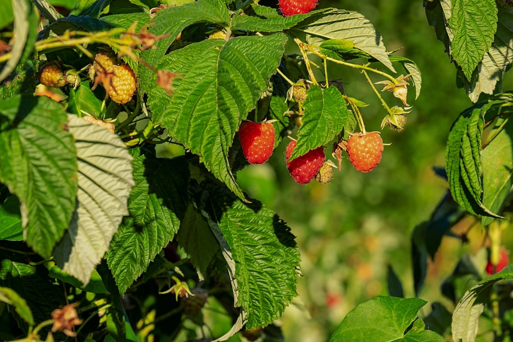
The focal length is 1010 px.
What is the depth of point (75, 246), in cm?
44.5
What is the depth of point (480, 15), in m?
0.541
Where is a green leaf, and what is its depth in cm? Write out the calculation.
Location: (94, 198)
Edge pixels: (82, 282), (106, 128)
Size in pixels = sqrt((106 - 82)**2 + (282 - 128)**2) = 156 px
Actual size ~ 6.8 cm
Depth = focal length * actual size / size in pixels = 1010 * 6.8 / 156 = 44.0 cm
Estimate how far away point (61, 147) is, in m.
0.427
